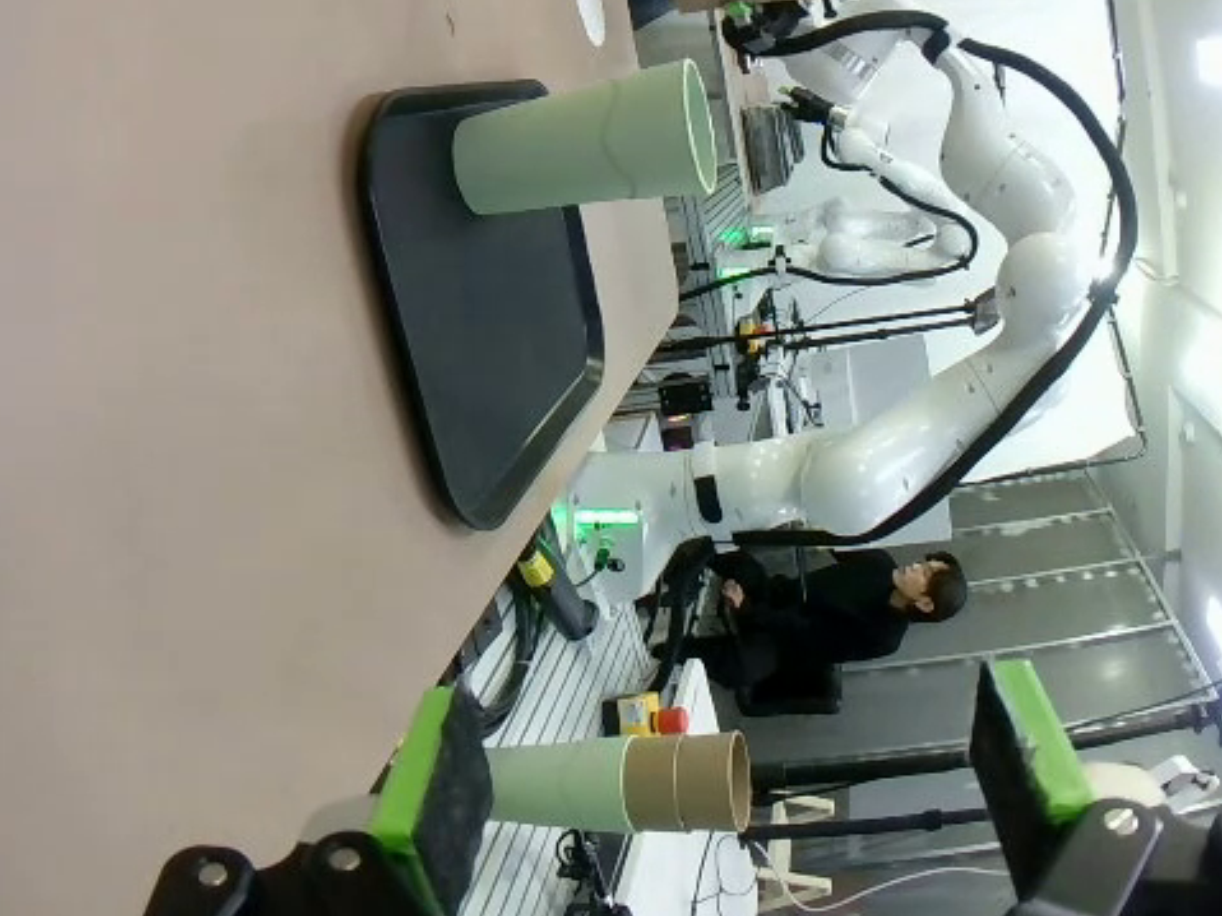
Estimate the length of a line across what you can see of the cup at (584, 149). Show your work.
Actual size ≈ 6.9 cm
Endpoints: (570, 93), (597, 200)
Size in the image = √((597 − 570)² + (200 − 93)²) = 110 px
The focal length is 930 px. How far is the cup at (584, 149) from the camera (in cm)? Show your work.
Depth = focal length × actual size / size in the image = 930 × 6.9 / 110 = 58.3 cm
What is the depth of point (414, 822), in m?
0.104
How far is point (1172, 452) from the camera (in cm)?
422.5
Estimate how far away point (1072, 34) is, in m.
3.226
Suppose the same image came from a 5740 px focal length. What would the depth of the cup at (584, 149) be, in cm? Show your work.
Depth = focal length × actual size / size in the image = 5740 × 6.9 / 110 = 360.1 cm
